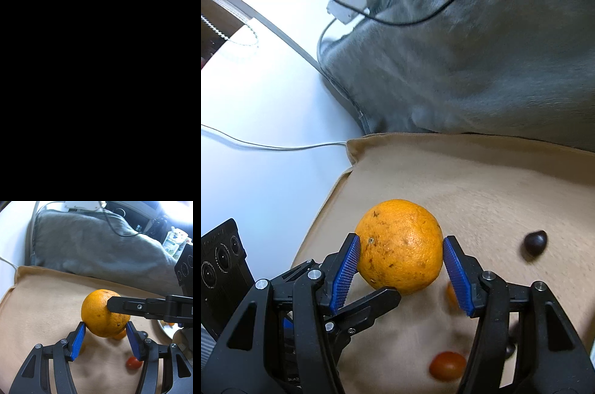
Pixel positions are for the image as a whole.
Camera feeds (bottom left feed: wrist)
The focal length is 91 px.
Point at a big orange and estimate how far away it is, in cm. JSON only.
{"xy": [103, 314], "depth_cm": 10.7}
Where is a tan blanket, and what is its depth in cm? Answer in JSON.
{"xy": [38, 305], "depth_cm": 16.5}
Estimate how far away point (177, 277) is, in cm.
13.4
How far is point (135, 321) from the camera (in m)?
0.237
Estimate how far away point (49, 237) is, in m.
0.171
